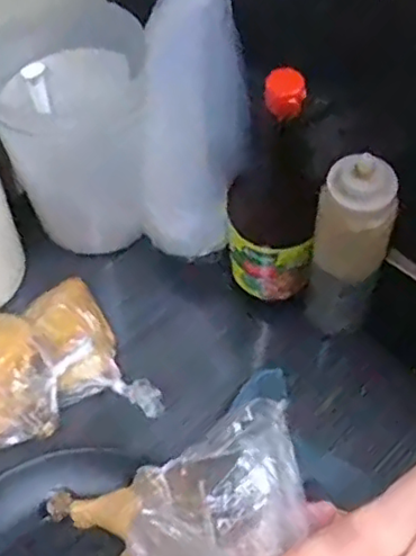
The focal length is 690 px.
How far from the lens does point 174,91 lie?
603mm

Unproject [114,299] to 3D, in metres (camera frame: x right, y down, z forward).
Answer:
(-0.119, 0.028, 0.879)

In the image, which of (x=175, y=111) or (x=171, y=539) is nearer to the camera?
(x=171, y=539)

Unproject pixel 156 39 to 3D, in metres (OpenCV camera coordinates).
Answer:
(-0.043, -0.200, 0.588)

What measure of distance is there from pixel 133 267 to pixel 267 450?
1.950 feet

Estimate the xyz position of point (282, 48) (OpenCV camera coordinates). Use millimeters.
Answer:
(65, -198, 602)

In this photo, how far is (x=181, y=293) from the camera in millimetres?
869

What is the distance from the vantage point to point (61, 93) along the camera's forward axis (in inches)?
29.15

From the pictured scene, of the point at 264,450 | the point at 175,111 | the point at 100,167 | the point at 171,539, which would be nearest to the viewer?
the point at 171,539

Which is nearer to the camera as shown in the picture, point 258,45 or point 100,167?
point 258,45

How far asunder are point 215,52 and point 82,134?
0.183 m

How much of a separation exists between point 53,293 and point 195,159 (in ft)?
0.700

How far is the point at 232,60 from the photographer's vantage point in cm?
54.7

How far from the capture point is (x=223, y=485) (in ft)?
0.875

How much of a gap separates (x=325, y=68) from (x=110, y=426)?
39.6cm

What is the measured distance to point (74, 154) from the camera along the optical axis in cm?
69.0

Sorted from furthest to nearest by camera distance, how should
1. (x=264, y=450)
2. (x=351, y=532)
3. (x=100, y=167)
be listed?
(x=100, y=167)
(x=264, y=450)
(x=351, y=532)

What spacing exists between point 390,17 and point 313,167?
172mm

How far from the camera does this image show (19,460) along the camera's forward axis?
2.177 ft

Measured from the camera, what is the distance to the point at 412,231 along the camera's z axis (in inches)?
24.34

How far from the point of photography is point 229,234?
68.0cm
